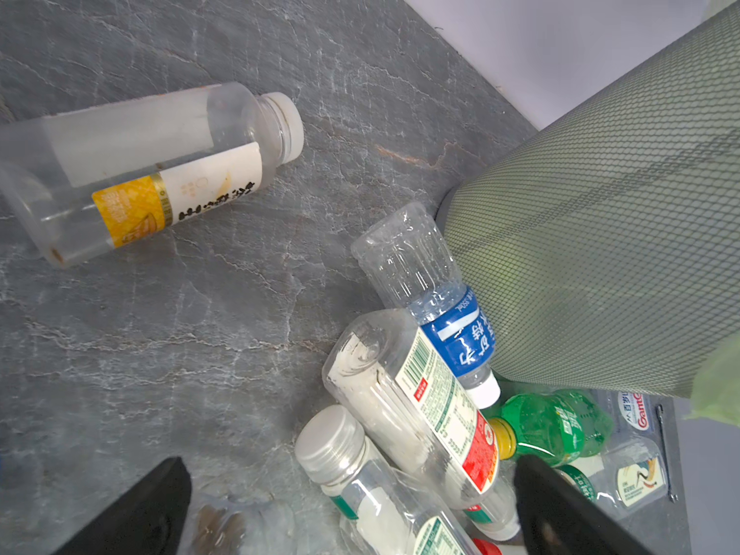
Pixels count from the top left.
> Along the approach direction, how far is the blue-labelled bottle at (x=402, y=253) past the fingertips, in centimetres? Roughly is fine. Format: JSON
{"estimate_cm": 15}
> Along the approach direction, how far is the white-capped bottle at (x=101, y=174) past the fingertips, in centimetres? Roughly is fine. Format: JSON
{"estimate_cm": 9}
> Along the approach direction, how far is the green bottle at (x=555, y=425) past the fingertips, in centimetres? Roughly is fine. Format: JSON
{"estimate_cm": 14}
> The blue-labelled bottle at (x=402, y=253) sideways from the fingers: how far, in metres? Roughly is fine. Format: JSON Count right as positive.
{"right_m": 0.04}
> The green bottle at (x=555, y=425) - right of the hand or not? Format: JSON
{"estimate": true}
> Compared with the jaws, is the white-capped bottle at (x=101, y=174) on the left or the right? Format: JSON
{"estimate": "left"}
